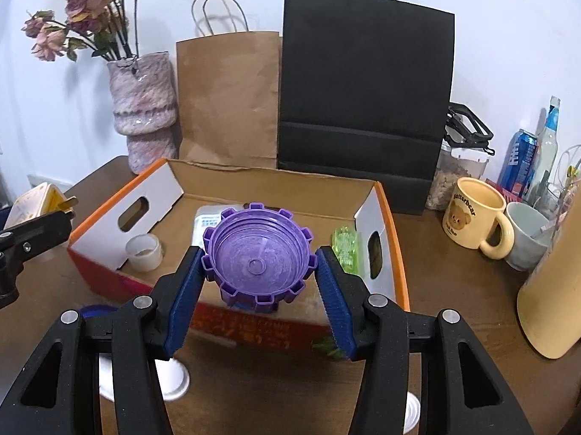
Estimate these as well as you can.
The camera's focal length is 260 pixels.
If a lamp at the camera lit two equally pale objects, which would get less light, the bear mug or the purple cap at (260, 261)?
the bear mug
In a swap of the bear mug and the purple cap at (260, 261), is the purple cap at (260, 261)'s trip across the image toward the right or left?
right
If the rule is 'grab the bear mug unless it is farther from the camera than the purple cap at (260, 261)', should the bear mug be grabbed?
no
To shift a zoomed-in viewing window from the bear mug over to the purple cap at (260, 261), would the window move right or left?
left
